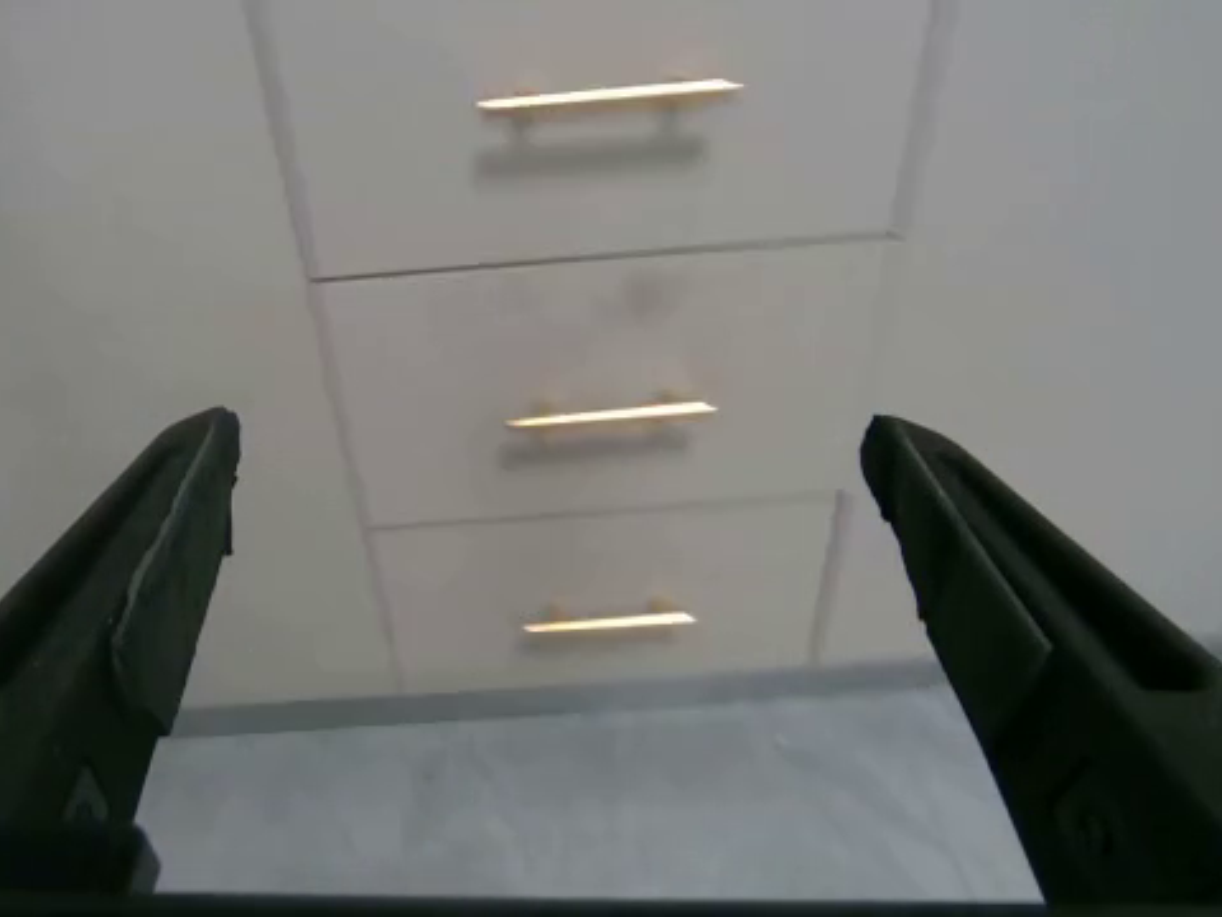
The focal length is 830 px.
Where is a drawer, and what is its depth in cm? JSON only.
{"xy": [444, 187], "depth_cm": 56.7}
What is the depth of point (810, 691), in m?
0.883
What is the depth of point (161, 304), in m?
0.599
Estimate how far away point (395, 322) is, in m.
0.625
